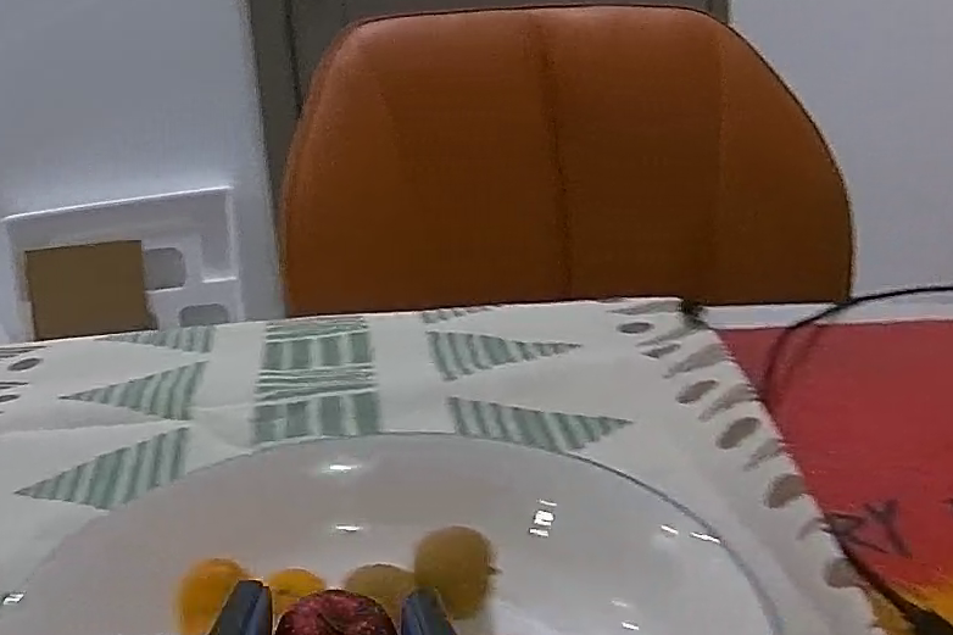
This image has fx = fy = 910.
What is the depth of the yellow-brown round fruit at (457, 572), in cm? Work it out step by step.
Physical size: about 2.4 cm
Opposite edges: (414, 572), (494, 572)
Size in pixels = 494 - 414 = 80 px
Depth = focal length * physical size / size in pixels = 910 * 2.4 / 80 = 27.3 cm
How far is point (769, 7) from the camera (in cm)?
134.1
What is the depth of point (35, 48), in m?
1.589
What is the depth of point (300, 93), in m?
1.617
